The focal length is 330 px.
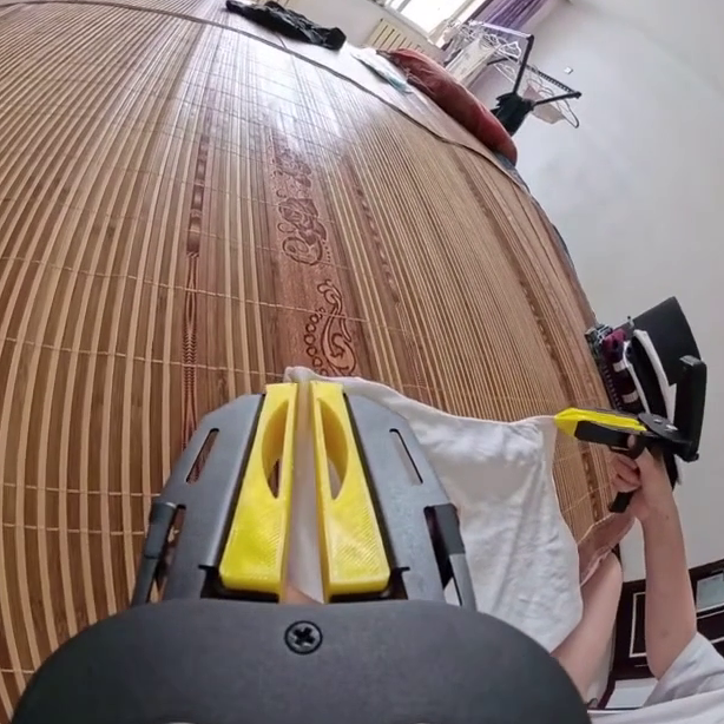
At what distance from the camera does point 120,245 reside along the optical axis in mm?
191

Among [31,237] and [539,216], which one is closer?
[31,237]

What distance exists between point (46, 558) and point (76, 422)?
0.249ft

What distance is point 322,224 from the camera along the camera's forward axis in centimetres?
34.0

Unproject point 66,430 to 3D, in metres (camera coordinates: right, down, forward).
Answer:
(-0.156, 0.035, 0.129)

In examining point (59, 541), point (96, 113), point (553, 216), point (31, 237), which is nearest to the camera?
point (59, 541)

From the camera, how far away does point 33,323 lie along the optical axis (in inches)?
5.33

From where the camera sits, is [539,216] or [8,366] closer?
[8,366]

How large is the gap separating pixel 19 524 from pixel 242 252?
0.25 metres

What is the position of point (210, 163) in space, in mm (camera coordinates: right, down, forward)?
(-145, -207, 284)

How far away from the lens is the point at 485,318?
48.8 centimetres

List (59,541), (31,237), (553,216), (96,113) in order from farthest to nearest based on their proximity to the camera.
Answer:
(553,216) → (96,113) → (31,237) → (59,541)

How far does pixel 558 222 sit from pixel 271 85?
340.5 cm

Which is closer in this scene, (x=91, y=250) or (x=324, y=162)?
(x=91, y=250)

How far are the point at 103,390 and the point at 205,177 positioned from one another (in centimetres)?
23.1

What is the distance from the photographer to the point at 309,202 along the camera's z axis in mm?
346

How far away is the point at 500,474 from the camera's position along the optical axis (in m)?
0.35

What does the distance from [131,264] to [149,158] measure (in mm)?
138

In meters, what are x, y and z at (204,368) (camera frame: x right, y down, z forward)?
(-0.101, 0.003, 0.199)

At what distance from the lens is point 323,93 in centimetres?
56.6

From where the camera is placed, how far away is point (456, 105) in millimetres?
1283

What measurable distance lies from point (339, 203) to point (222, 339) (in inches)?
9.93

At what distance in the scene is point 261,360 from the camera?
229 millimetres
